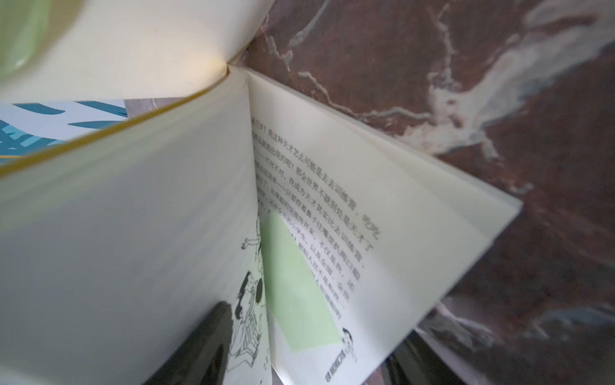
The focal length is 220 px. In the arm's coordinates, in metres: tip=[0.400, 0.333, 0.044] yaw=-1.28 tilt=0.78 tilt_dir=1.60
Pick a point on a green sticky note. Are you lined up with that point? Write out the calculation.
Green sticky note: at (298, 306)
Spot straight below the gripper: (333, 286)
Offset right in the image ≈ -0.027 m
Offset up in the image ≈ -0.030 m
Image right, in the arm's axes = (cos(yaw), sin(yaw)) = (cos(-1.28), sin(-1.28)) = (0.287, -0.958)
Image up, in the arm's axes = (-sin(yaw), cos(yaw)) = (0.958, 0.287)
Move = offset right · image right + offset up · image up = -0.027 · (0.287, -0.958) + (-0.030) · (0.958, 0.287) = (-0.036, 0.017) m
New position = tip + move = (0.400, 0.333) + (-0.036, 0.017) = (0.364, 0.350) m
Length of the move = √((-0.036)² + 0.017²) = 0.040 m
Lined up (within 0.02 m)? 0.040 ≥ 0.02, so no
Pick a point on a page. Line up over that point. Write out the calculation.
Page: at (317, 189)
Spot straight below the gripper: (333, 286)
Offset right in the image ≈ -0.010 m
Offset up in the image ≈ 0.047 m
Image right, in the arm's axes = (cos(yaw), sin(yaw)) = (cos(-1.28), sin(-1.28)) = (0.287, -0.958)
Image up, in the arm's axes = (-sin(yaw), cos(yaw)) = (0.958, 0.287)
Move = offset right · image right + offset up · image up = -0.010 · (0.287, -0.958) + 0.047 · (0.958, 0.287) = (0.042, 0.023) m
New position = tip + move = (0.400, 0.333) + (0.042, 0.023) = (0.442, 0.356) m
Length of the move = √(0.042² + 0.023²) = 0.048 m
Lined up before moving (within 0.02 m)? 0.048 ≥ 0.02, so no
